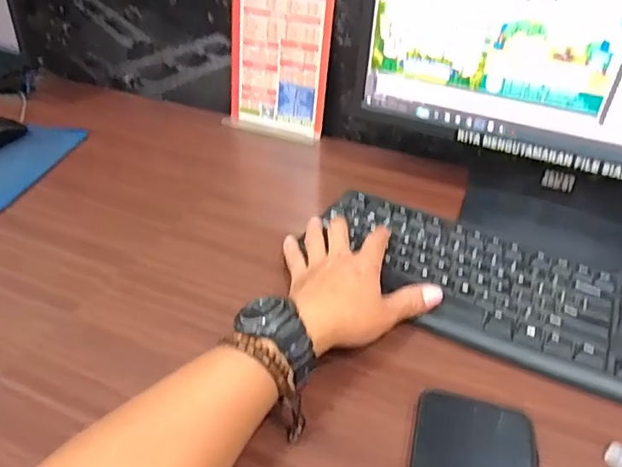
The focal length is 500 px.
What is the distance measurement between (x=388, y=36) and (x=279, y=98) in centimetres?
23.0

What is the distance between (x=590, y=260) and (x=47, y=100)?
80.2cm

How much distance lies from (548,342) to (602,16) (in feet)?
0.99

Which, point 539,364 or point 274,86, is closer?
point 539,364

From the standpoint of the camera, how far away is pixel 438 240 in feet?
1.66

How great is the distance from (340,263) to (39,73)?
774 mm

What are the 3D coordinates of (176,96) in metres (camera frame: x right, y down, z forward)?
(-0.230, -0.235, 0.850)

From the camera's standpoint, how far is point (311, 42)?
68.0 cm

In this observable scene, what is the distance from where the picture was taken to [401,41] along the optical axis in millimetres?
546

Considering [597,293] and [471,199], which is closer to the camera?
[597,293]

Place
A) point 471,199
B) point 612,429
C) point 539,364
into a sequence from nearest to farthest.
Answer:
point 612,429 → point 539,364 → point 471,199

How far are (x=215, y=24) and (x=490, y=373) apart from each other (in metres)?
0.62

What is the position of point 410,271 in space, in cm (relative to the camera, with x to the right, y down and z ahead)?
(9.4, 3.6, 46.7)

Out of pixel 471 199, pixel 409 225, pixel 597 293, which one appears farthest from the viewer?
pixel 471 199

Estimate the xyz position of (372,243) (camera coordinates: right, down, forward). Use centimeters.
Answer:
(5.7, 0.9, 45.8)

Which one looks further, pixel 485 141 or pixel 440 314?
pixel 485 141

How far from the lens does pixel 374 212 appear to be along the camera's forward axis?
543 millimetres

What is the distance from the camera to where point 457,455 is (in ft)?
1.11

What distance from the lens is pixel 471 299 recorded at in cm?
44.0

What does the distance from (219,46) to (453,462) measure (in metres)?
0.67

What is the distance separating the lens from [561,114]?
50.9cm

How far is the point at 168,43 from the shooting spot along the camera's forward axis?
794mm

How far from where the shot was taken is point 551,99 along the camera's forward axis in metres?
0.51
